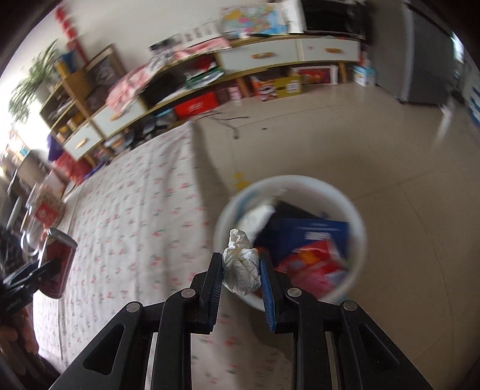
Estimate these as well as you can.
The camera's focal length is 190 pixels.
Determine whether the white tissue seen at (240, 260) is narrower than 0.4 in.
no
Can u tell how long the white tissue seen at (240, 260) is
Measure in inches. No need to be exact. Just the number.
2
